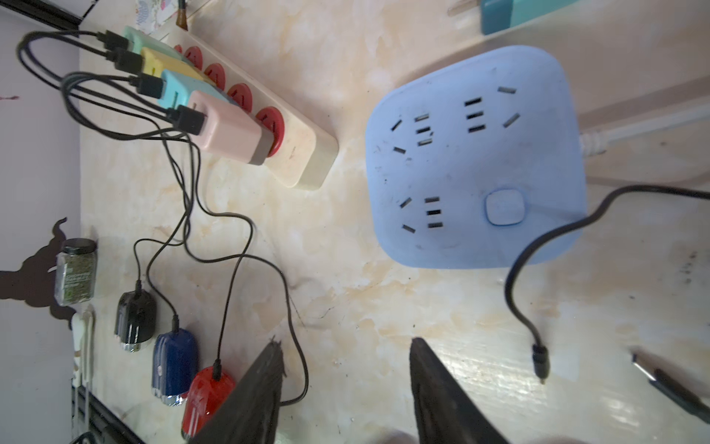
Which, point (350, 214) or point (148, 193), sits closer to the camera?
point (350, 214)

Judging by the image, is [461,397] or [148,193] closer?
[461,397]

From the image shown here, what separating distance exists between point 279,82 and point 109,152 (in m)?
0.415

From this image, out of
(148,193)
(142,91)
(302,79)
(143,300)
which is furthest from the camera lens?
(148,193)

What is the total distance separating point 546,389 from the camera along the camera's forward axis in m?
0.132

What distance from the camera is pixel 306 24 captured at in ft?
0.708

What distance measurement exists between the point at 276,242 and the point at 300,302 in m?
0.055

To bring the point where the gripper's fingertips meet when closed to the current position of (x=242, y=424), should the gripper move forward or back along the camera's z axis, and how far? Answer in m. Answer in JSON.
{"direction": "back", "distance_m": 0.033}

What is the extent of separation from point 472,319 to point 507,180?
8.1 centimetres

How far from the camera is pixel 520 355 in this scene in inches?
5.43

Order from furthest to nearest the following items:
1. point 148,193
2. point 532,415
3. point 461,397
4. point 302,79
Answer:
point 148,193, point 302,79, point 532,415, point 461,397

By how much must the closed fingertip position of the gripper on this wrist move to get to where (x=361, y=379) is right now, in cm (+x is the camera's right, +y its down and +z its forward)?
(1.1, 6.6, 9.3)

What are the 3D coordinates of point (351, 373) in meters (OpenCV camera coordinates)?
(0.004, 0.115, 0.192)

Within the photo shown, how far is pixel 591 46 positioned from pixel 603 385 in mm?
155

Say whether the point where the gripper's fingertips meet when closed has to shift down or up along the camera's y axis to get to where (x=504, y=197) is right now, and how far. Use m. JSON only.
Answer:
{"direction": "up", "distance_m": 0.058}

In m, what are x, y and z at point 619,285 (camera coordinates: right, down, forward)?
(0.131, 0.032, 0.118)

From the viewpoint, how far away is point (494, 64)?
119 mm

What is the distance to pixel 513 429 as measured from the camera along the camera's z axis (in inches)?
5.49

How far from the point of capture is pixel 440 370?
0.074 meters

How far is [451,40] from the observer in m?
0.157

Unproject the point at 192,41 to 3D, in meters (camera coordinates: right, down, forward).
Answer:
(-0.157, -0.164, 0.255)

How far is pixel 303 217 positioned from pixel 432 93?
5.29 inches

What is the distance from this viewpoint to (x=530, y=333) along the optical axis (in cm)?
13.6

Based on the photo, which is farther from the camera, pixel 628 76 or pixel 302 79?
pixel 302 79

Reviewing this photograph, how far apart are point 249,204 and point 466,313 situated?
0.688ft

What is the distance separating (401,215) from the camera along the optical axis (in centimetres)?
14.1

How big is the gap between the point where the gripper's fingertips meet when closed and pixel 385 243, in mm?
66
